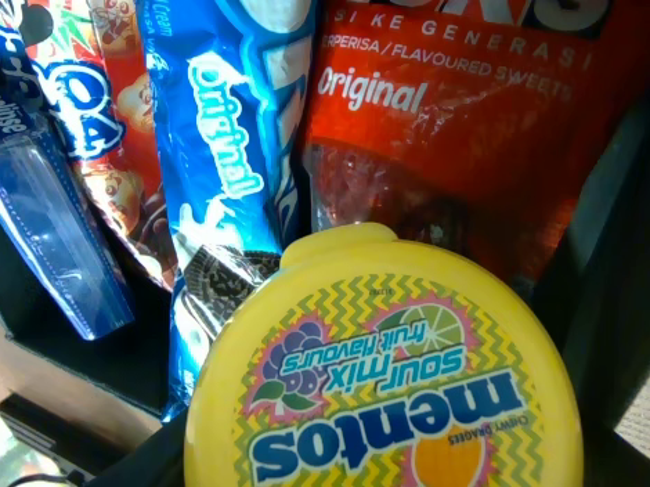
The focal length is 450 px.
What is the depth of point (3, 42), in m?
0.13
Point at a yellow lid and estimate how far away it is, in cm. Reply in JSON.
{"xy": [383, 389], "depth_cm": 6.8}
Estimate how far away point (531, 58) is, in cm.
8.9
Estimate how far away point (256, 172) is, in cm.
10.4
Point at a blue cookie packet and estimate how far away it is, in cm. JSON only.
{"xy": [227, 46], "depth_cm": 9.1}
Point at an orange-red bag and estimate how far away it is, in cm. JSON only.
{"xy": [476, 92], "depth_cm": 9.3}
